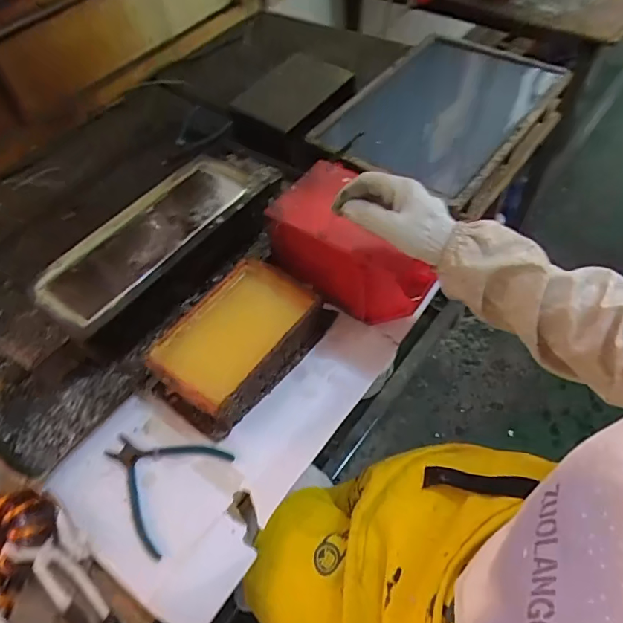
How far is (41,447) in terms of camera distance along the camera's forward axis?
578mm

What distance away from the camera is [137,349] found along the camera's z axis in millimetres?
638

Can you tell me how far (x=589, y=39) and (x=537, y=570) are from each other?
1.290 m

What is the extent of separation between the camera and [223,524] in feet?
1.672

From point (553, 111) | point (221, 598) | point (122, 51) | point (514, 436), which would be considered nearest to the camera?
point (221, 598)

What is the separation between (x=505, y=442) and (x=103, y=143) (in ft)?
4.163

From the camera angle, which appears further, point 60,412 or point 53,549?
point 60,412

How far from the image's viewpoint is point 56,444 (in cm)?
57.4

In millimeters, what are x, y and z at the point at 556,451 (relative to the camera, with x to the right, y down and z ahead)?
(649, 372, 1239)

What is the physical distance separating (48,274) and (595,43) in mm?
1315

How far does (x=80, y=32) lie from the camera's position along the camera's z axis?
3.199 feet

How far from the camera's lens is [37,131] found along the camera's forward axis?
3.130ft

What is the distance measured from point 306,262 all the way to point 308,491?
0.965 feet

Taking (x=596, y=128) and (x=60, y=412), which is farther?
(x=596, y=128)

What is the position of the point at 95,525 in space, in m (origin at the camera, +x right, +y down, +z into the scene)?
(-0.232, 0.231, 0.503)

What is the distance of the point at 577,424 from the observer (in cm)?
128.7

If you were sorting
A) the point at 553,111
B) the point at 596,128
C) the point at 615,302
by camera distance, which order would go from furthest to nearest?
the point at 596,128, the point at 553,111, the point at 615,302

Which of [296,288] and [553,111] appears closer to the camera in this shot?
[296,288]

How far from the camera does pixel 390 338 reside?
621 millimetres

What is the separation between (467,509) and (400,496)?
0.072 meters

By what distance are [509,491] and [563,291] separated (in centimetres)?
20.1

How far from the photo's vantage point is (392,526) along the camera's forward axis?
485 mm

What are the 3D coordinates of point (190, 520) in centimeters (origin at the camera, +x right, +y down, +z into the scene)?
(-13.1, 22.7, 50.8)
